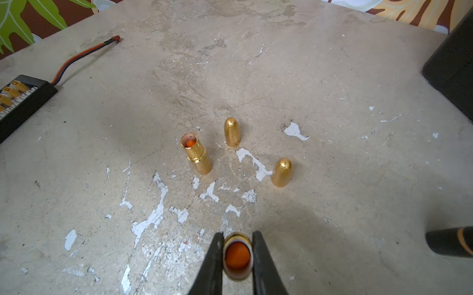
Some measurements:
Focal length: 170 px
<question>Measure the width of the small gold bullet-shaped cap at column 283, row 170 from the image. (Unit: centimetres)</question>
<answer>About 1.7 cm.</answer>
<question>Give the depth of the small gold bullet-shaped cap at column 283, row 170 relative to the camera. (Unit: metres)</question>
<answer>About 0.156 m.</answer>
